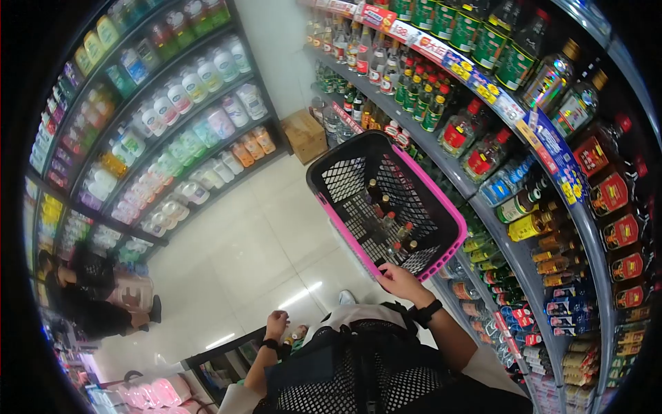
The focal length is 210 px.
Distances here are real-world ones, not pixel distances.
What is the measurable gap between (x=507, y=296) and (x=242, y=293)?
1544 mm

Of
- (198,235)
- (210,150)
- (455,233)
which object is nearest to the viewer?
(455,233)

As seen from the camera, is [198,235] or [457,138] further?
[198,235]

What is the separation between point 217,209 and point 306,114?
3.146 feet

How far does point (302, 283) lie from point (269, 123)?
1.064 m

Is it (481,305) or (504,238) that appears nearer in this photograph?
(504,238)

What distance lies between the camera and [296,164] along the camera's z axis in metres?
1.559

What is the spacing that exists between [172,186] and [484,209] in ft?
5.644

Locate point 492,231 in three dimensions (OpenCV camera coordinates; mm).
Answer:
(506, 63, 614)

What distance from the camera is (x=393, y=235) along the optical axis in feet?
3.610

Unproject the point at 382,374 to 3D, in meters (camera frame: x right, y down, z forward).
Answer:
(0.048, 0.222, 0.228)

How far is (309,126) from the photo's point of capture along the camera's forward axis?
134.9 centimetres

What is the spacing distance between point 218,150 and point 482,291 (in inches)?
67.26

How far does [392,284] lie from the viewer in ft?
1.577

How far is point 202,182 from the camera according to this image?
124.1 centimetres

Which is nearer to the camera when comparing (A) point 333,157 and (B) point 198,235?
(A) point 333,157

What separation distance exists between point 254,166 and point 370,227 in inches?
38.17

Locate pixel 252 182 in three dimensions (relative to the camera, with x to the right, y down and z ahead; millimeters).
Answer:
(-697, -230, 1441)

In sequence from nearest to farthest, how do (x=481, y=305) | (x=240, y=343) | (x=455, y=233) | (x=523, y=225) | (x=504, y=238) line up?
1. (x=523, y=225)
2. (x=504, y=238)
3. (x=455, y=233)
4. (x=240, y=343)
5. (x=481, y=305)

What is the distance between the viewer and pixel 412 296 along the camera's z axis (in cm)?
44.1

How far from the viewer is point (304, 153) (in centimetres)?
138.3

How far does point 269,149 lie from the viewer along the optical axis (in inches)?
54.55

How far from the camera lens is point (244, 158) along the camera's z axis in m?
1.318
